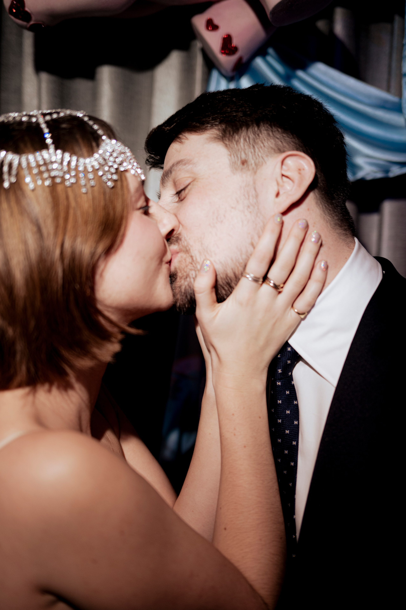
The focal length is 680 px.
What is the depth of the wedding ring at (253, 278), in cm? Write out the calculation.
Edges: (242, 274), (262, 281)
Physical size ≈ 2.1 cm
Size in pixels = √((262 − 242)² + (281 − 274)²) = 21 px
Distance = focal length × physical size / size in pixels = 680 × 2.1 / 21 = 68.0 cm
